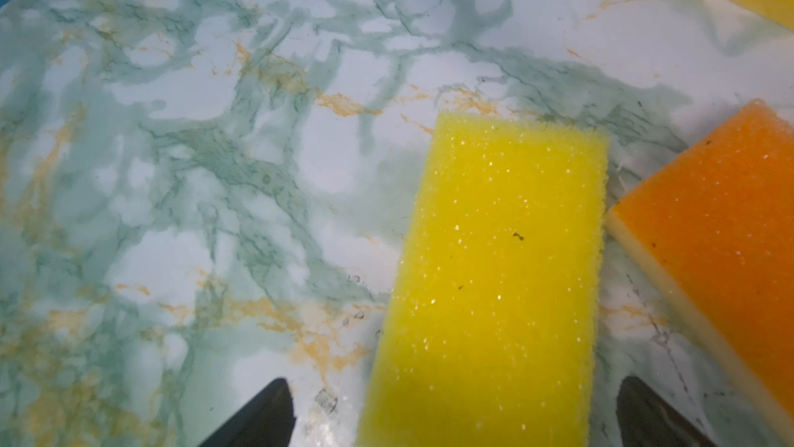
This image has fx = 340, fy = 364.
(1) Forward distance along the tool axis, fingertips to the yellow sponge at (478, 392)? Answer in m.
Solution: Close to 0.010 m.
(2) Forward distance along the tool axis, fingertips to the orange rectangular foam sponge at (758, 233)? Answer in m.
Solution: Close to 0.039 m.
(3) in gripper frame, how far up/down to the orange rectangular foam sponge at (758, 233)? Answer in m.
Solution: It's 0.027 m up.
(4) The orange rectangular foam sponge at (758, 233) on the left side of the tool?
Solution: no
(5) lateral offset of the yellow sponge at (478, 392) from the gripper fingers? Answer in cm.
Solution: 1.1 cm right, more or less.
